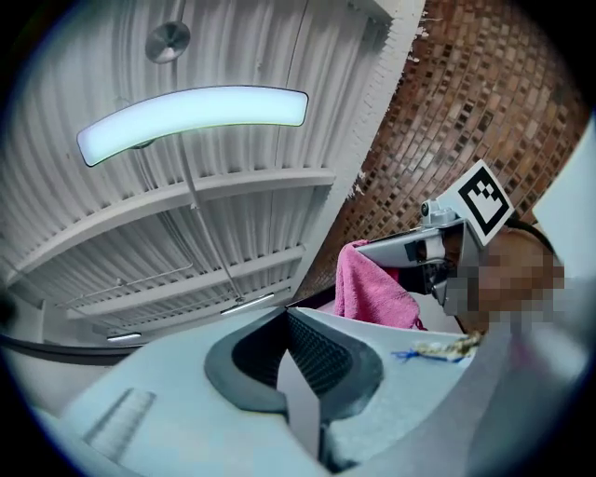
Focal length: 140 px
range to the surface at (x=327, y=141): 120cm
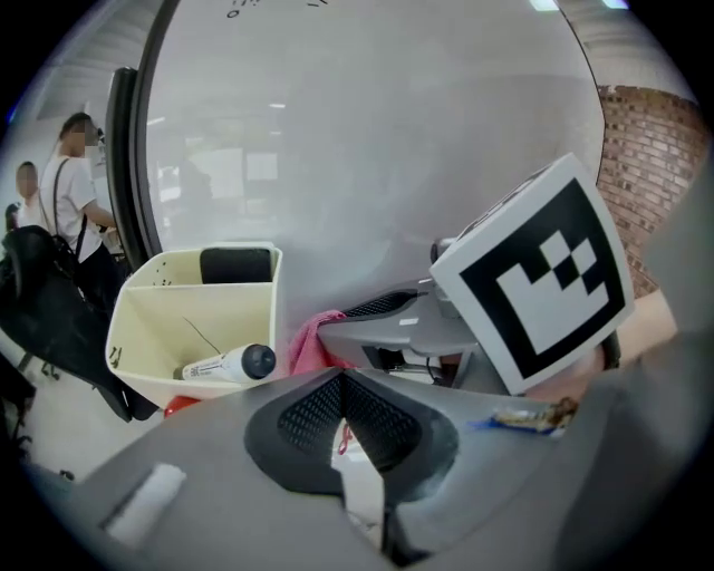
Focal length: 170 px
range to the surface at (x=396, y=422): 6cm
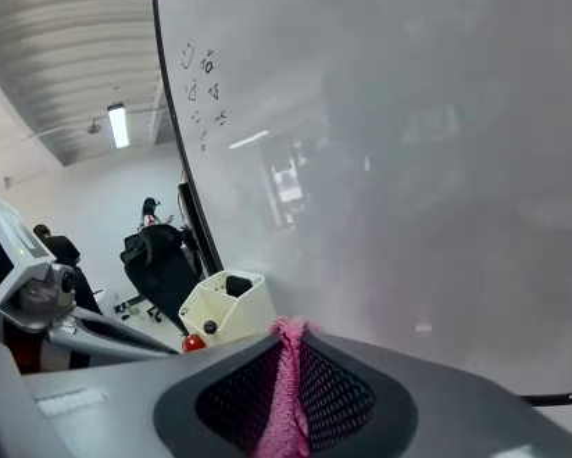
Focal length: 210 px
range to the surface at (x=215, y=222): 35cm
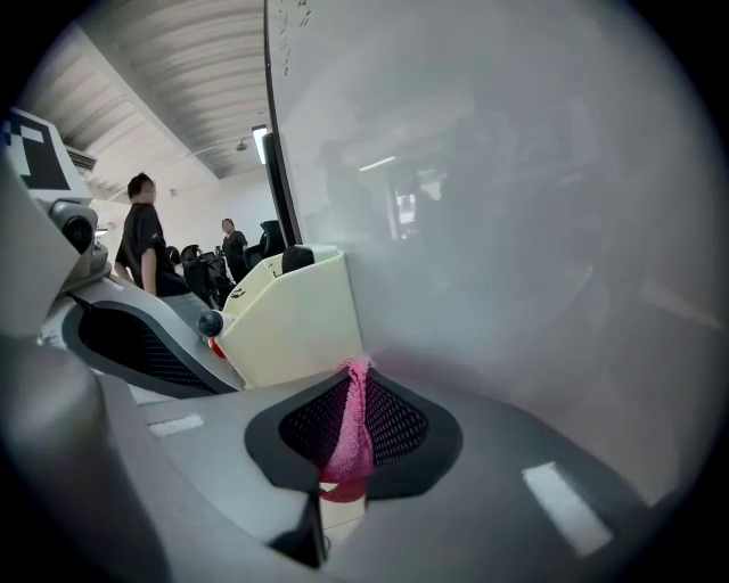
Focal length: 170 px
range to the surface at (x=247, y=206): 291cm
